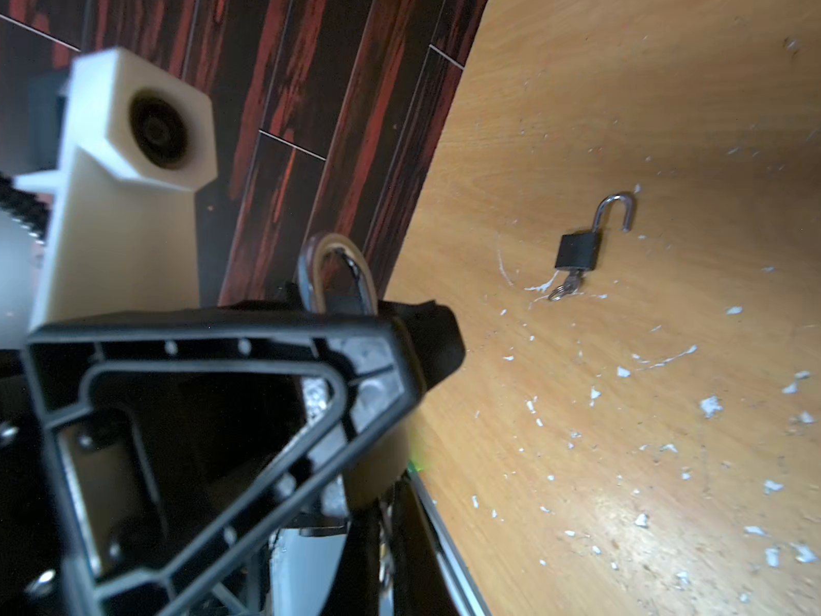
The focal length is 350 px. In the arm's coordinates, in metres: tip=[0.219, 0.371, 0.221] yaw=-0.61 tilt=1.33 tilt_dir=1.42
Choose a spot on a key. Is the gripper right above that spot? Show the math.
Key: at (570, 284)
Going straight down, the gripper lands at: (734, 520)
Offset right in the picture ≈ -0.034 m
Offset up in the picture ≈ 0.164 m
Picture right, in the arm's axes = (cos(yaw), sin(yaw)) = (cos(-0.61), sin(-0.61)) = (0.820, -0.573)
Picture up, in the arm's axes = (-sin(yaw), cos(yaw)) = (0.573, 0.820)
Move = offset right · picture right + offset up · picture up = -0.034 · (0.820, -0.573) + 0.164 · (0.573, 0.820) = (0.066, 0.154) m
Target = tip + move = (0.219, 0.371) + (0.066, 0.154) = (0.285, 0.525) m
Distance to move = √(0.066² + 0.154²) = 0.168 m
Lined up (within 0.02 m)? 0.168 ≥ 0.02, so no
